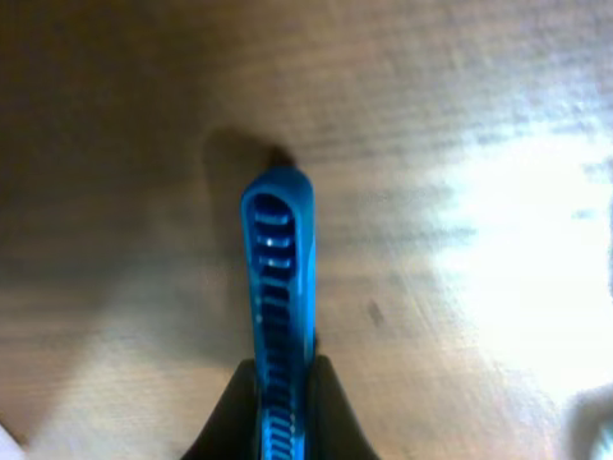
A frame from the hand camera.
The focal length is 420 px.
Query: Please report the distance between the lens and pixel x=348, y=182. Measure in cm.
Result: I'd say 7.6 centimetres.
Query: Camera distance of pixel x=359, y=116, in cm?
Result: 6.9 centimetres from the camera.
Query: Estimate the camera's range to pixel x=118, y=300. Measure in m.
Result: The depth is 0.091 metres.
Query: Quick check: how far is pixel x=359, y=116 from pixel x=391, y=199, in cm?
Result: approx 1.7 centimetres
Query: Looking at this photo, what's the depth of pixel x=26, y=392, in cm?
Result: 11.0 centimetres.
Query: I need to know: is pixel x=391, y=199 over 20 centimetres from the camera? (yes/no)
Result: no
